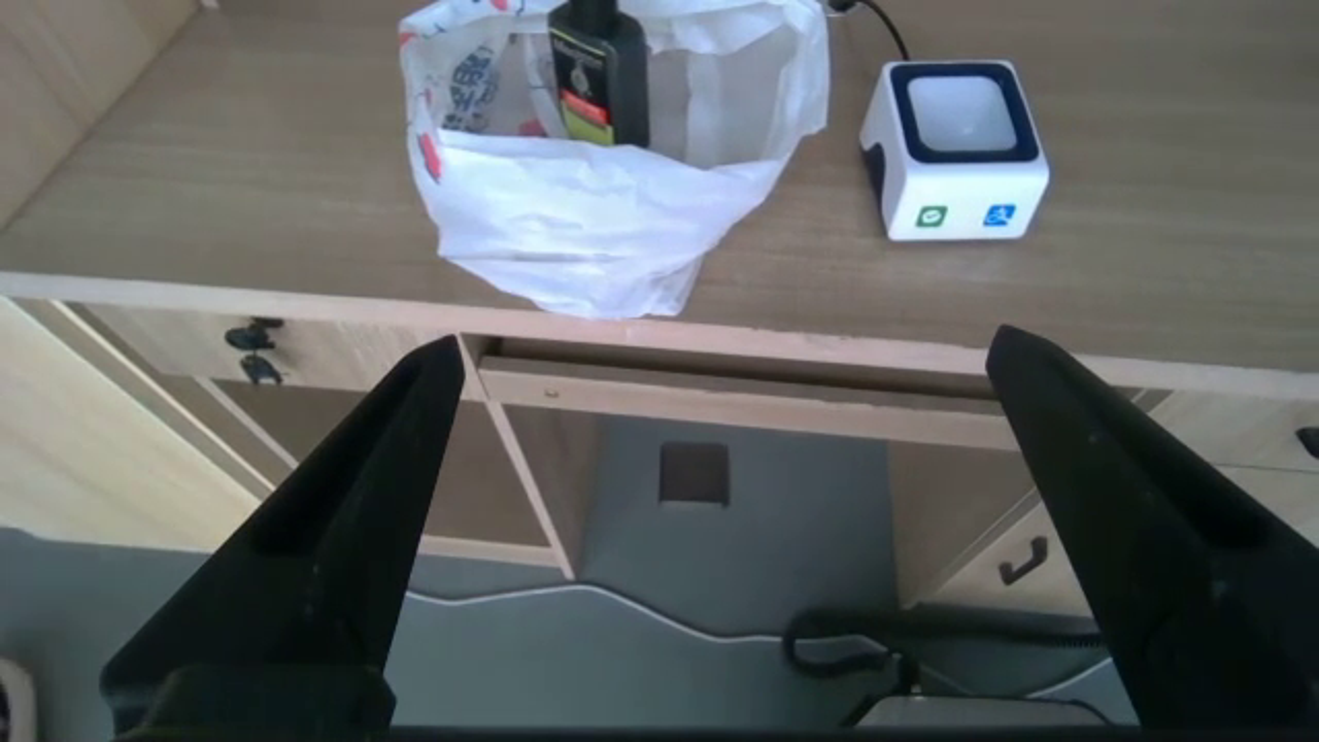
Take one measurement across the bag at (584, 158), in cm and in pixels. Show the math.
Actual span ≈ 22.5 cm
Edge pixels: (411, 158), (788, 158)
Apparent span = 788 − 411 = 377 px
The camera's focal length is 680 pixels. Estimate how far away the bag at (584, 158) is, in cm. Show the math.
Distance from the camera = focal length × actual span ÷ apparent span = 680 × 22.5 ÷ 377 = 40.6 cm
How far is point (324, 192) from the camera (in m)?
0.486
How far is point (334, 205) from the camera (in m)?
0.479
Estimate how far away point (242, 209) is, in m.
0.478
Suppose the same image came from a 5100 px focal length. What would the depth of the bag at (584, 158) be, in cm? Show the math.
Distance from the camera = focal length × actual span ÷ apparent span = 5100 × 22.5 ÷ 377 = 304.4 cm
